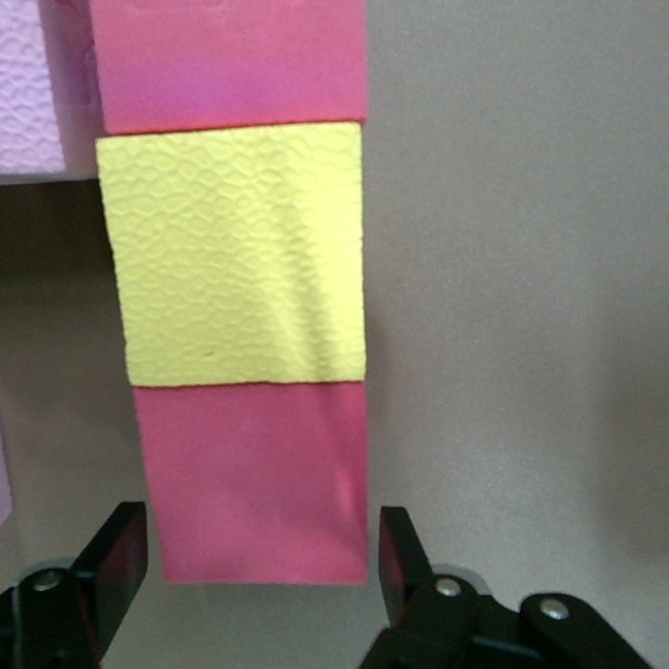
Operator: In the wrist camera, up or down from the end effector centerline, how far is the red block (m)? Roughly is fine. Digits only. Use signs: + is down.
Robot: -0.03
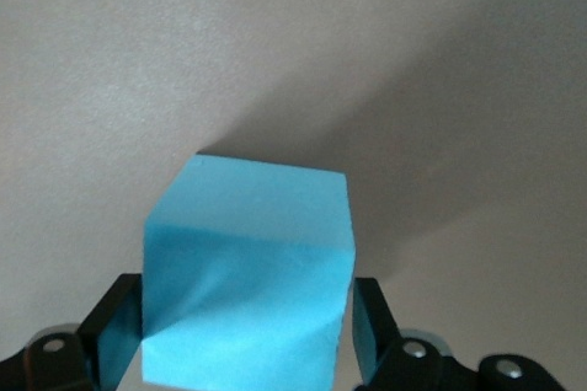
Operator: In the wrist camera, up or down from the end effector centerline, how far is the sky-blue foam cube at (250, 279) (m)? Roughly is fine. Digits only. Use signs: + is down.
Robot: -0.02
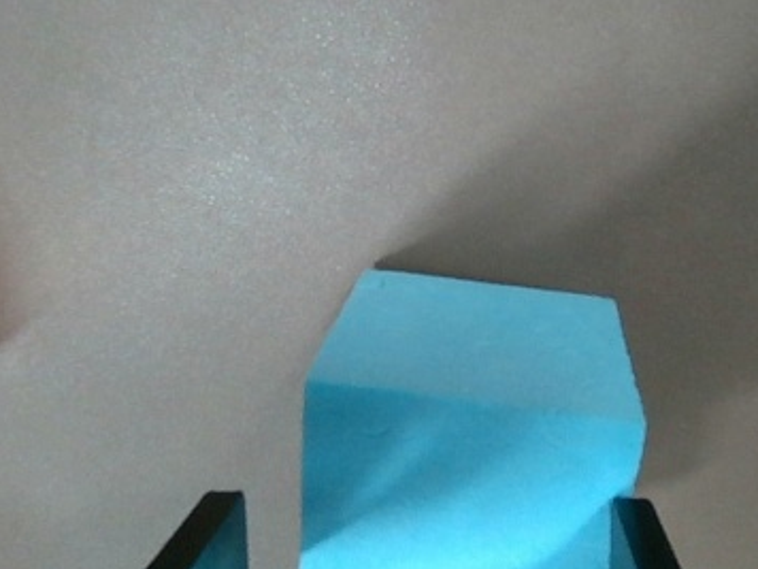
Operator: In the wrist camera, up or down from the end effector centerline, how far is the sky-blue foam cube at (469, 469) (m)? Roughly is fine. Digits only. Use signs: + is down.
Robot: -0.02
